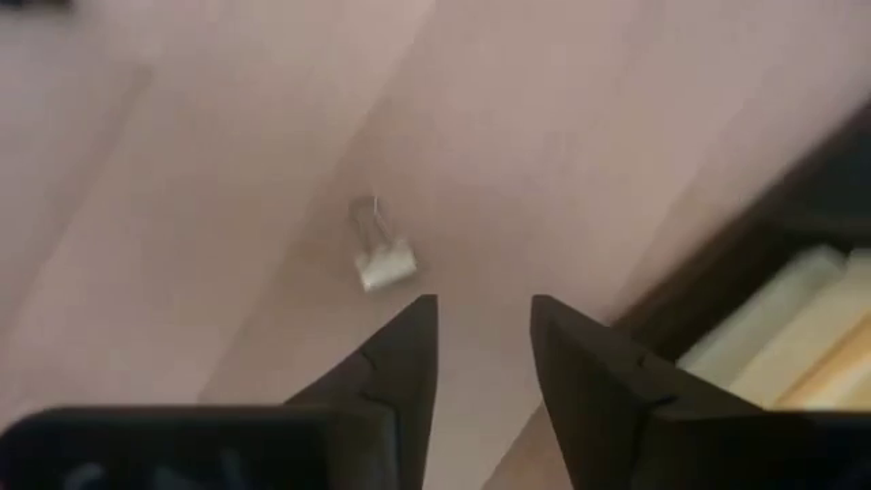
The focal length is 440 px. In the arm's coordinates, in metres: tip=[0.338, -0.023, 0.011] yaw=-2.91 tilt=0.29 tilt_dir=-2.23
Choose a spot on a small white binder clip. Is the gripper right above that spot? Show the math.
Small white binder clip: pixel (384, 259)
Where the gripper would land: (454, 292)
Gap right in the picture ≈ -0.020 m
Gap up in the picture ≈ 0.011 m
Picture right, in the arm's axes = (cos(yaw), sin(yaw)) = (cos(-2.91), sin(-2.91)) = (-0.973, -0.230)
Picture up, in the arm's axes = (-sin(yaw), cos(yaw)) = (0.230, -0.973)
Move = gap right × picture right + gap up × picture up = -0.020 × (-0.973, -0.230) + 0.011 × (0.230, -0.973) = (0.022, -0.006) m
New position = tip + move = (0.338, -0.023) + (0.022, -0.006) = (0.360, -0.029) m
Distance to move = √(0.022² + (-0.006)²) = 0.023 m
Lined up (within 0.02 m)? 0.023 ≥ 0.02, so no
